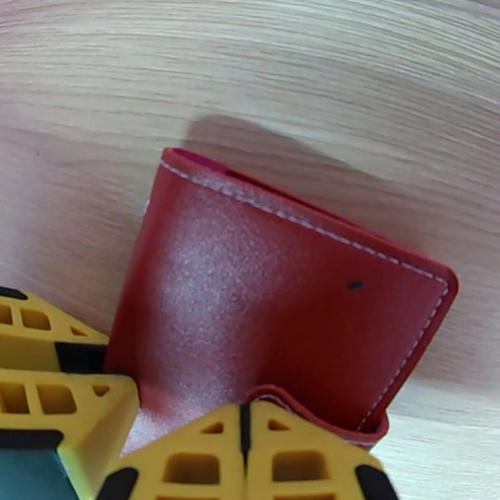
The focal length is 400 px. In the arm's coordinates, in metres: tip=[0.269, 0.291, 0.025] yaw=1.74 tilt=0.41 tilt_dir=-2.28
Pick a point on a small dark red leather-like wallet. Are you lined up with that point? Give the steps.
Small dark red leather-like wallet: at (258, 296)
Where the gripper would land: (269, 379)
Error right in the picture: about 0.000 m
Error up in the picture: about 0.031 m
Picture right, in the arm's axes = (cos(yaw), sin(yaw)) = (cos(1.74), sin(1.74)) = (-0.168, 0.986)
Picture up, in the arm's axes = (-sin(yaw), cos(yaw)) = (-0.986, -0.168)
Move = error right * picture right + error up * picture up = 0.000 * (-0.168, 0.986) + 0.031 * (-0.986, -0.168) = (-0.031, -0.005) m
New position = tip + move = (0.269, 0.291) + (-0.031, -0.005) = (0.238, 0.286) m
Length of the move = sqrt((-0.031)^2 + (-0.005)^2) = 0.031 m
Lined up (within 0.02 m)? 0.031 >= 0.02, so no
